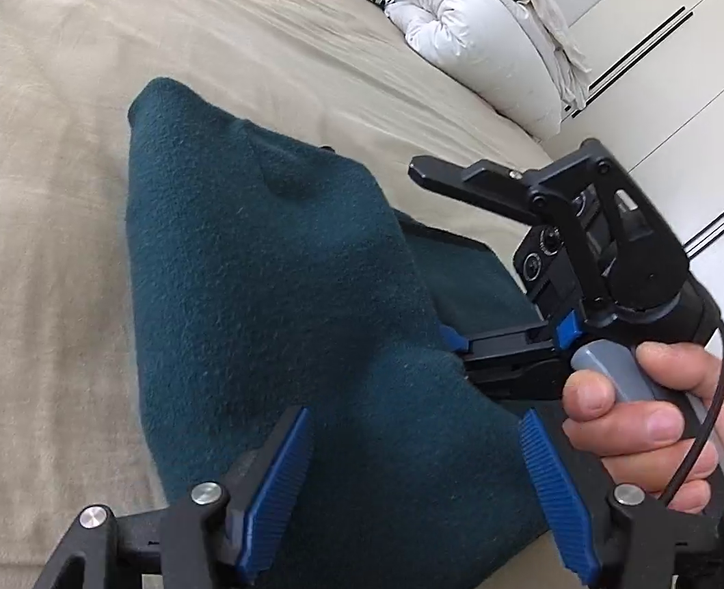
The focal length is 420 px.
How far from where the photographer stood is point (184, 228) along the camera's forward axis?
0.451 feet

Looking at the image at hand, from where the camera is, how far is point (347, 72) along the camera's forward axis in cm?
49.9

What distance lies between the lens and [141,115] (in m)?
0.166

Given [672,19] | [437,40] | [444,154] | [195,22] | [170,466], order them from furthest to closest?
[672,19]
[437,40]
[444,154]
[195,22]
[170,466]

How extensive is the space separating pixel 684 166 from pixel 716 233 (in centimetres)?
31.8

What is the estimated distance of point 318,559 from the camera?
0.100 meters

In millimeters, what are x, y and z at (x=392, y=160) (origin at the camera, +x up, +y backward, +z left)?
(132, -395, -28)

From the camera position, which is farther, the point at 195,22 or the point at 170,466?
the point at 195,22

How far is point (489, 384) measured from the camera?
0.197 metres

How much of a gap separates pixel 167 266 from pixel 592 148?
0.165 meters

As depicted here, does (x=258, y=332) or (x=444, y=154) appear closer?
(x=258, y=332)

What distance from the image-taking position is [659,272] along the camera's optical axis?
14.9cm

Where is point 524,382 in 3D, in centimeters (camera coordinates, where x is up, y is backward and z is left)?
(-4.4, -19.3, -8.0)

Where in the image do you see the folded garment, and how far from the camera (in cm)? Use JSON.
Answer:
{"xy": [279, 320], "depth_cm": 14.2}

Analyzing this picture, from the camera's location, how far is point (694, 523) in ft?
0.175

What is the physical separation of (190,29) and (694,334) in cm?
45.0

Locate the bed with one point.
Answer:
(7, 135)

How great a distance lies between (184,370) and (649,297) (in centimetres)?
18.6

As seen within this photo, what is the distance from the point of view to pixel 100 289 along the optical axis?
0.475 ft
